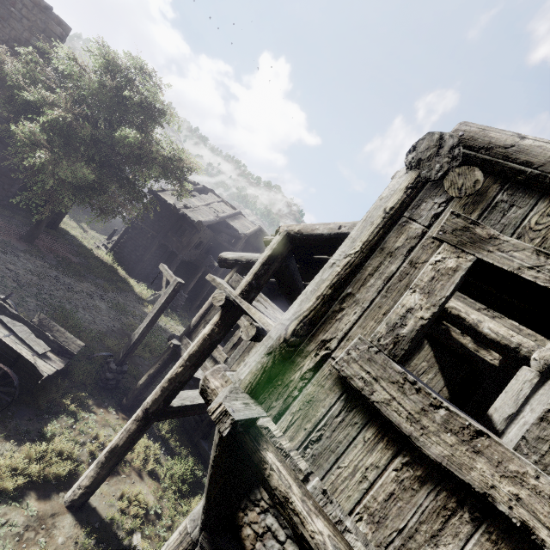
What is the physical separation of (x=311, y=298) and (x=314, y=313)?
0.12 metres

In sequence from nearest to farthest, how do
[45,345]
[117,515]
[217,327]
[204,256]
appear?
[217,327] < [117,515] < [45,345] < [204,256]

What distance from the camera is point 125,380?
33.8 feet

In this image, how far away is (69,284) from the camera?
1391 centimetres

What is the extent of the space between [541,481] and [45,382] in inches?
406

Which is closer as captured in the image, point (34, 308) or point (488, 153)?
point (488, 153)

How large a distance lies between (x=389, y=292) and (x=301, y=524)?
1.65 metres

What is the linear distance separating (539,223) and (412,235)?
2.52 feet

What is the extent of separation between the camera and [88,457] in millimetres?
6734

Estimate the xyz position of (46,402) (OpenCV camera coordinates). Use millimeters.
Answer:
(-5993, 3352, 7223)

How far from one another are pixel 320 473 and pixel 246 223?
2445cm

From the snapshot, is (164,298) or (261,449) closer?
(261,449)

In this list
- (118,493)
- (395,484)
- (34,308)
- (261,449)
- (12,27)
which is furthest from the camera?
(12,27)

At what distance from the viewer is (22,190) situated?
66.4ft

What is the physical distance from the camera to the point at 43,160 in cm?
950

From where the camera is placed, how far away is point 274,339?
2.30m

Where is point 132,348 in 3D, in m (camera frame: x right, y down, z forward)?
(-4.81, 2.49, 9.30)

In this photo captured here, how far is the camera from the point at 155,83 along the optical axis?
12.2 m

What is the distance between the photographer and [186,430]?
10.2 metres

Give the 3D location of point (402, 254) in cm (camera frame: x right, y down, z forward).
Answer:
(100, -16, 216)

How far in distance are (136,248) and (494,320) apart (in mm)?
22850

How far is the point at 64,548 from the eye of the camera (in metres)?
4.94
